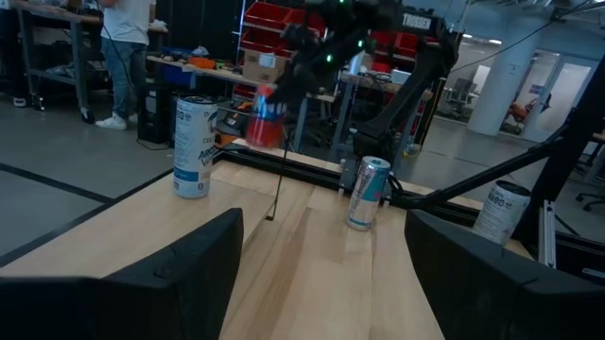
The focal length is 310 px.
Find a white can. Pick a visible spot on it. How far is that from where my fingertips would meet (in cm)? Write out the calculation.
Where the fingertips would meet: pixel (333, 226), depth ~ 11.0 cm
White can: pixel (196, 108), depth ~ 43.3 cm
Forward = object depth - fingertip depth = 43.3 - 11.0 = 32.3 cm
Right of the fingertips ~ -16.4 cm
Down from the fingertips ~ -11.1 cm
Total distance = sqrt(forward**2 + right**2 + down**2) = sqrt(32.3**2 + (-16.4)**2 + (-11.1)**2) = 37.9 cm
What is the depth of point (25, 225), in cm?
160.6
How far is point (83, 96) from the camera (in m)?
3.06
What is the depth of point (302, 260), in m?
0.47
